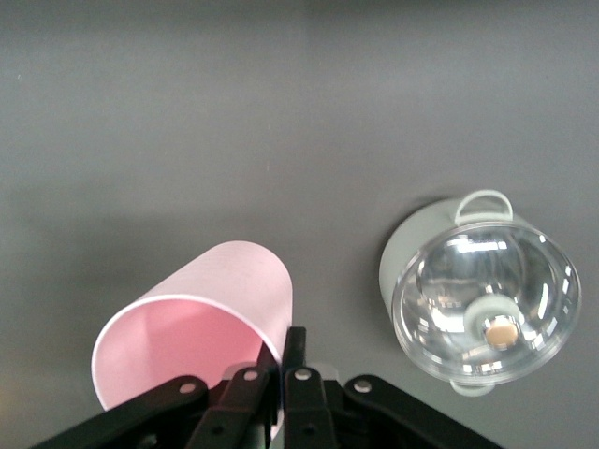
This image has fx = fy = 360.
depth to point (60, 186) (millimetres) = 599
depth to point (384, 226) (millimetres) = 589
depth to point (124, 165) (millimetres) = 582
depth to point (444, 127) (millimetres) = 535
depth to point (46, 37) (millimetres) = 527
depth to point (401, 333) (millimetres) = 495
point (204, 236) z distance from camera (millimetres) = 612
